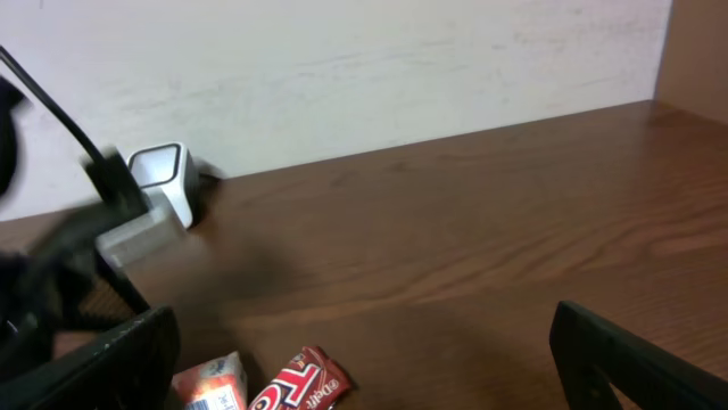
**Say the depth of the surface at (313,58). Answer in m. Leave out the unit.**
0.545

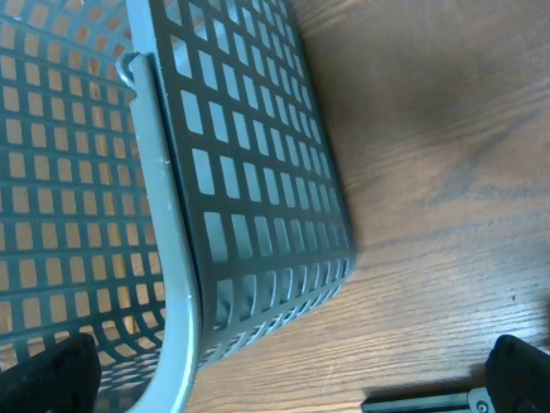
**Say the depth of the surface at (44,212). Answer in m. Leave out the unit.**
0.343

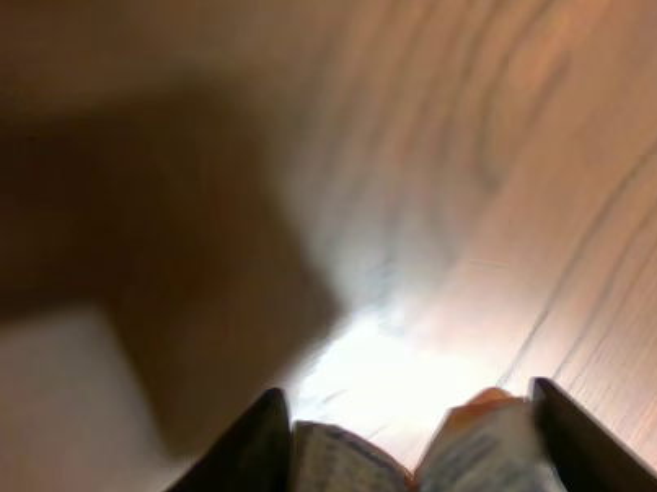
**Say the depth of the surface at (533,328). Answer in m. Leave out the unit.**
0.179

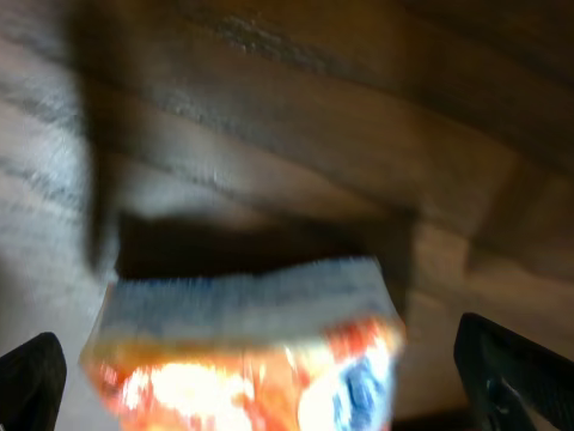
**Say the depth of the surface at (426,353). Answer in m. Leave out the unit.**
0.133

